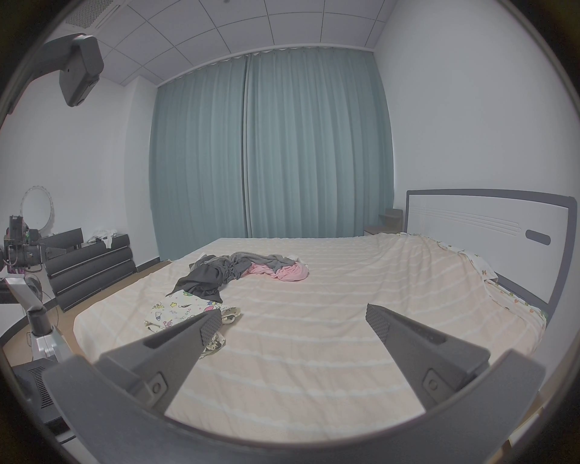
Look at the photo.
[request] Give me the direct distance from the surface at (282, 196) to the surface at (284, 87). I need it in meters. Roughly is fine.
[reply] 1.4 m
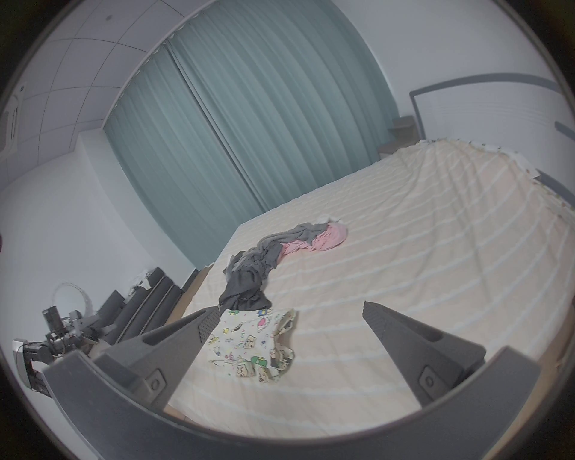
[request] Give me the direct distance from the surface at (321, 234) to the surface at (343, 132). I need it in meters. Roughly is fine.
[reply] 1.2 m
